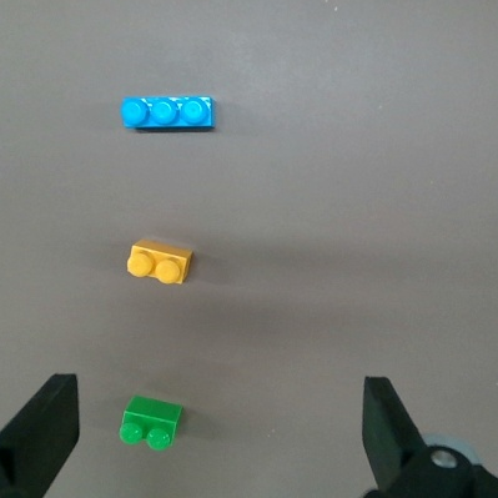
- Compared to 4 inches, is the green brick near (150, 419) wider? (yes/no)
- no
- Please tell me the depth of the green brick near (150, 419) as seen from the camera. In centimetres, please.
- The green brick near (150, 419) lies at roughly 55.8 centimetres from the camera.
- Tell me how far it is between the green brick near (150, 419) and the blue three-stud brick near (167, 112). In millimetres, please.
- Measured in 3D, the distance from the green brick near (150, 419) to the blue three-stud brick near (167, 112) is 351 millimetres.
